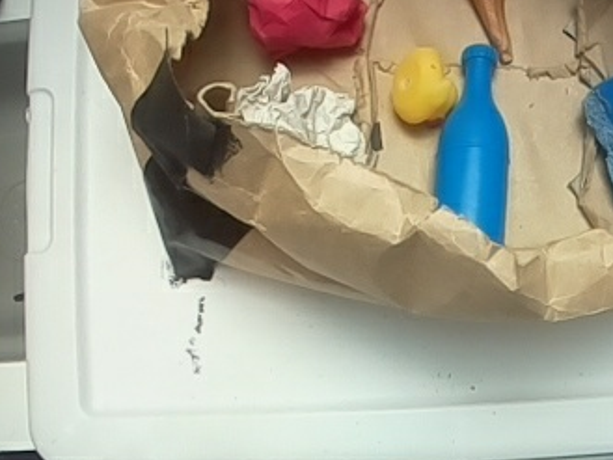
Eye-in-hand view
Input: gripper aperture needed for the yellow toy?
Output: about 2.6 cm
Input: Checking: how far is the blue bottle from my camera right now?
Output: about 27.1 cm
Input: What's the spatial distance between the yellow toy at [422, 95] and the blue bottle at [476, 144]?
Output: about 3.3 cm
